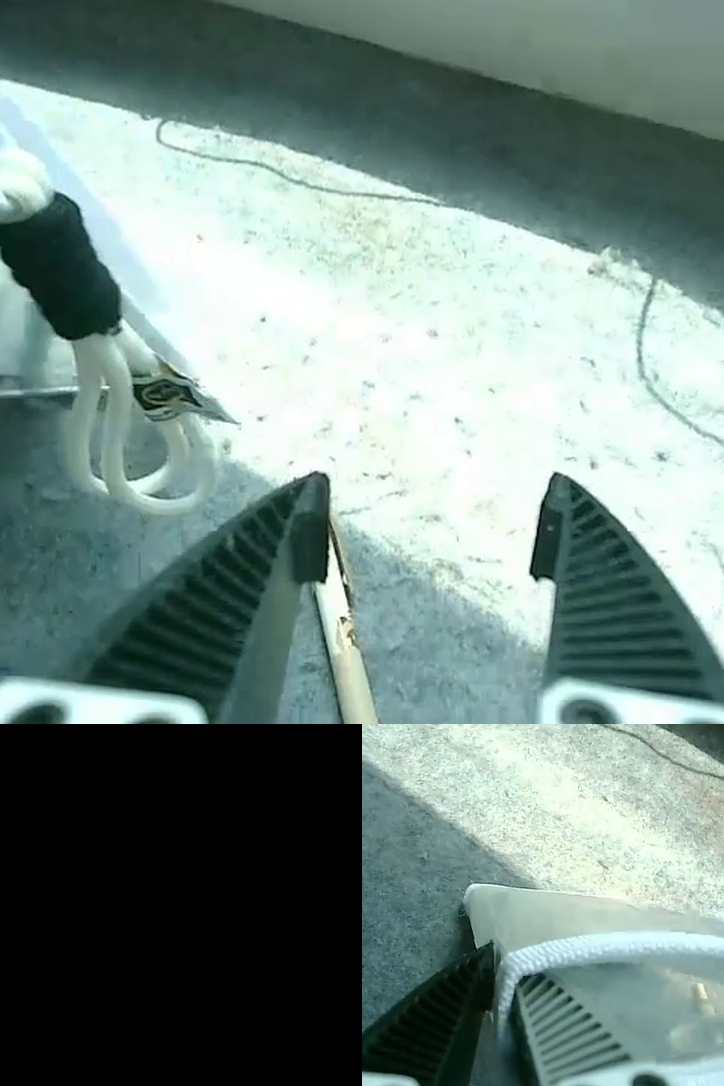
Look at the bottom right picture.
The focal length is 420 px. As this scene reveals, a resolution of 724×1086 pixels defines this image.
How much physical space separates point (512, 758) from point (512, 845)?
0.076 metres

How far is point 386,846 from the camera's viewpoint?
313mm

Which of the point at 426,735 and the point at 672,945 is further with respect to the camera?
the point at 426,735

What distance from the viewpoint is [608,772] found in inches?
13.80

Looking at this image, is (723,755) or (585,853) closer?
(585,853)

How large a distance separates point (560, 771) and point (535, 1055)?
11.57 inches

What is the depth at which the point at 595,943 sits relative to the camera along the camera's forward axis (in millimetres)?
113

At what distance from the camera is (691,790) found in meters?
0.356

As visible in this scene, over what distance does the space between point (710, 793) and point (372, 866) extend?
28.0 centimetres

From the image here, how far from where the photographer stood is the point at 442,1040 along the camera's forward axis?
92 mm

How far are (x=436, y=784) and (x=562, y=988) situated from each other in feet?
0.868

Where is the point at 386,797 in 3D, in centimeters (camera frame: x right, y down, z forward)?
(-12.4, -8.5, 32.1)

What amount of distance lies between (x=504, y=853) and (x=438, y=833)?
54 millimetres

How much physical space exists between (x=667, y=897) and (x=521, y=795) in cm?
14.0

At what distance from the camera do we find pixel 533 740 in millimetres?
348

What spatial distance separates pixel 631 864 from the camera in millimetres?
335

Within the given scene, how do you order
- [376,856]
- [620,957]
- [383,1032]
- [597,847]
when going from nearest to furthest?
[383,1032]
[620,957]
[376,856]
[597,847]

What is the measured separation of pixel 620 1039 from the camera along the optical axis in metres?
0.090

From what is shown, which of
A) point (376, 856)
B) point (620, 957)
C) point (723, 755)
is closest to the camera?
point (620, 957)

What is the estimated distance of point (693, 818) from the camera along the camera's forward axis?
35.1cm

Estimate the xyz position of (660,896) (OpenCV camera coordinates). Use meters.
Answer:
(0.091, -0.007, 0.332)

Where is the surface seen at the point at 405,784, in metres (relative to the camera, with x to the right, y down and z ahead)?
(-0.110, -0.097, 0.325)

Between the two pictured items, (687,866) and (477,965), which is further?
(687,866)
